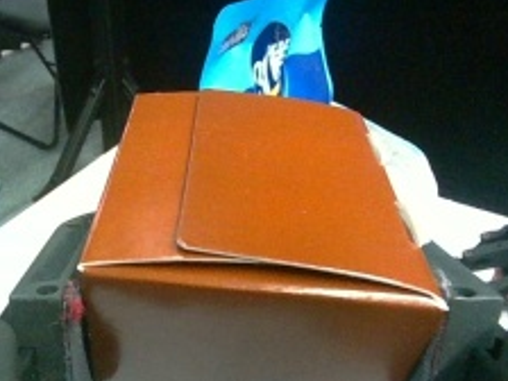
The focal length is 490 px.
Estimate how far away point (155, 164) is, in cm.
9.5
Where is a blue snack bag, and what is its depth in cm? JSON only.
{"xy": [264, 57], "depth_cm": 30.4}
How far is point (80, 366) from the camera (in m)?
0.080
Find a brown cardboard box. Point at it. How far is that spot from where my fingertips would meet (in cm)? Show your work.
Where the fingertips would meet: pixel (228, 266), depth ≈ 11.4 cm
Brown cardboard box: pixel (264, 300), depth ≈ 7.3 cm
Ahead = object depth - fingertip depth = 7.3 - 11.4 = -4.1 cm
Right of the fingertips ≈ 0.2 cm
Down from the fingertips ≈ 0.2 cm
Total distance = √(ahead² + right² + down²) = √((-4.1)² + 0.2² + 0.2²) = 4.1 cm
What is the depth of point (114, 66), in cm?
151.2
